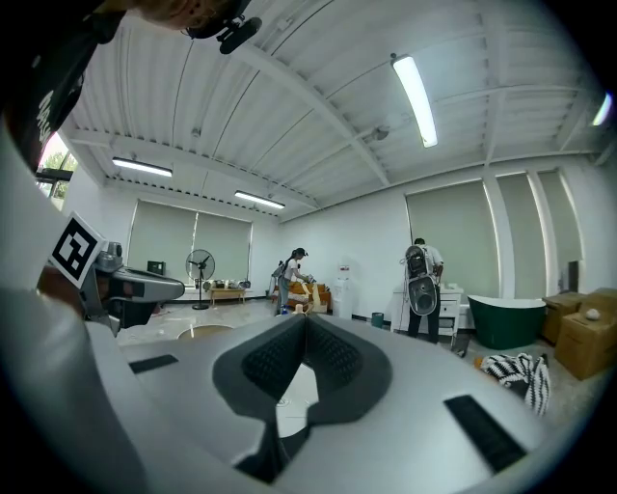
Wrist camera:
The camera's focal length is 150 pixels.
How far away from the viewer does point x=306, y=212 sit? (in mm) 4104mm
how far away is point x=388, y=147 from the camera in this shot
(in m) 1.761m
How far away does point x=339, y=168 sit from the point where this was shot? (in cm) 238.6cm
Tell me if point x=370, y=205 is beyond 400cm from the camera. no
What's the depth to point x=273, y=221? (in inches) 195.8in
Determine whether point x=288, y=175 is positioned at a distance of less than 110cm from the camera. no
